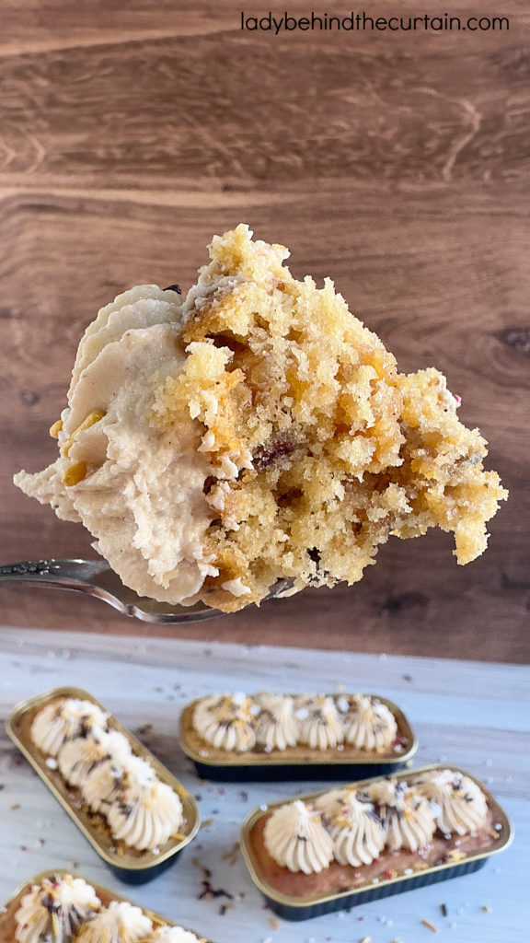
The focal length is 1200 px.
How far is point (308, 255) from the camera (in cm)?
69.0
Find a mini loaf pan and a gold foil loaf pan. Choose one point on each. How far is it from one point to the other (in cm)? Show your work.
Mini loaf pan: pixel (382, 884), depth ≈ 61.8 cm
Gold foil loaf pan: pixel (384, 862), depth ≈ 62.7 cm
Offset in the image plane ≈ 0.9 cm
Depth offset = 62.7 - 61.8 = 0.9 cm
Total distance = √(offset in the image plane² + depth offset²) = √(0.9² + 0.9²) = 1.3 cm
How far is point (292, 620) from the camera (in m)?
0.798
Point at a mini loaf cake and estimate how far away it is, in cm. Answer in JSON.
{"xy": [371, 833], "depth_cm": 63.2}
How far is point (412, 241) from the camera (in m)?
0.685
